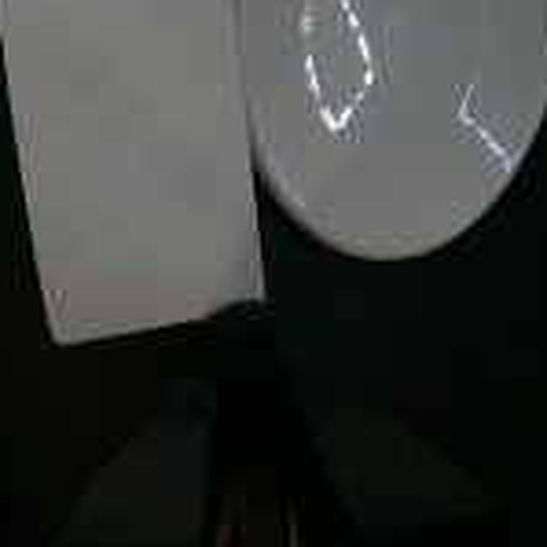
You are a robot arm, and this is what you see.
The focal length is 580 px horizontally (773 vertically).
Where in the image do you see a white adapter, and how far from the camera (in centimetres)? The camera can't see the white adapter from here.
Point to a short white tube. I can't see the short white tube here.
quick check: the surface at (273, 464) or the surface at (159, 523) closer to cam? the surface at (159, 523)
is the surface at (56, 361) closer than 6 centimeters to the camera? no
